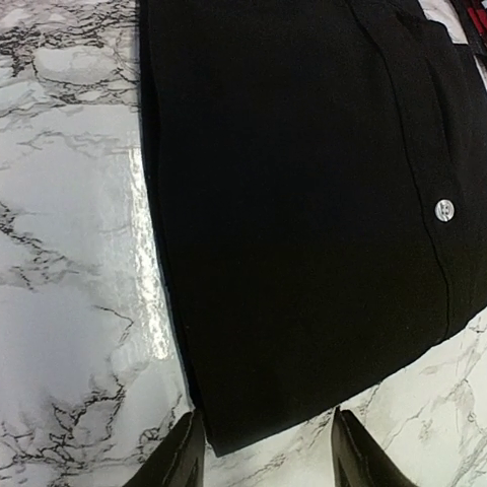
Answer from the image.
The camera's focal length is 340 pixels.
Question: Which direction, right or left, gets the cloth @ column 311, row 127 over to the white button?
Answer: right

Question: Should the cloth @ column 311, row 127 go down or up in the frame in order to reach the white button?
Answer: down

